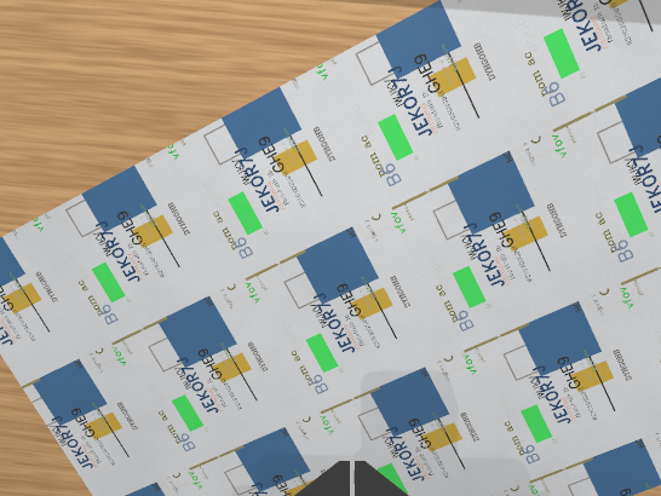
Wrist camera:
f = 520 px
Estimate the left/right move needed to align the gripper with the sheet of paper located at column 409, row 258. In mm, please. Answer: Close to 22 mm right.
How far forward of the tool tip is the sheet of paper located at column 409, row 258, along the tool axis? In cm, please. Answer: 8.8 cm along the approach axis.
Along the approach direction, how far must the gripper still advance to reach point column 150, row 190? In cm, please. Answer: It's 8.9 cm.
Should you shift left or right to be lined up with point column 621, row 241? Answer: I'm going with right.
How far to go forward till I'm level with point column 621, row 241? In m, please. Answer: Close to 0.083 m.
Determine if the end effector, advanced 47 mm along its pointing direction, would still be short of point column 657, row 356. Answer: yes
